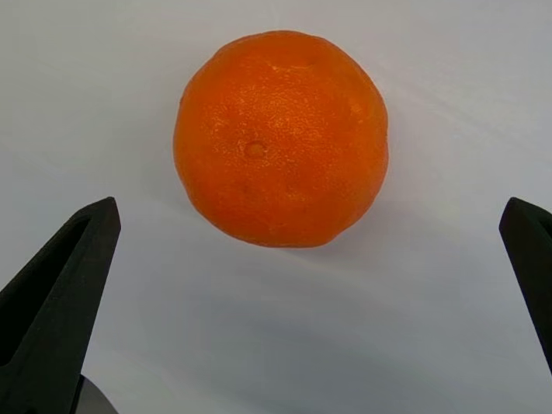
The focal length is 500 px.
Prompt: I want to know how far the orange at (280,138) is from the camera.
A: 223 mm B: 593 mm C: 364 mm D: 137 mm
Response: D: 137 mm

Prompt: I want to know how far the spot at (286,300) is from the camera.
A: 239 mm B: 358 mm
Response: A: 239 mm

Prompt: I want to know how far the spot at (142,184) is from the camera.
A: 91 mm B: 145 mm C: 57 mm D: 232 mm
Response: D: 232 mm

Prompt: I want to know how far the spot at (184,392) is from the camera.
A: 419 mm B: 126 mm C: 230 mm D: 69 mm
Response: C: 230 mm

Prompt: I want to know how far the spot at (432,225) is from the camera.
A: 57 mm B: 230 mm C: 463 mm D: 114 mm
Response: B: 230 mm

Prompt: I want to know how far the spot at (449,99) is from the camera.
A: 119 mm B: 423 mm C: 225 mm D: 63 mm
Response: C: 225 mm

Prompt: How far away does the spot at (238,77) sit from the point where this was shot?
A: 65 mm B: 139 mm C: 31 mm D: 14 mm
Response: B: 139 mm

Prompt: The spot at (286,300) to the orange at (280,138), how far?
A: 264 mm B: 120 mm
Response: B: 120 mm

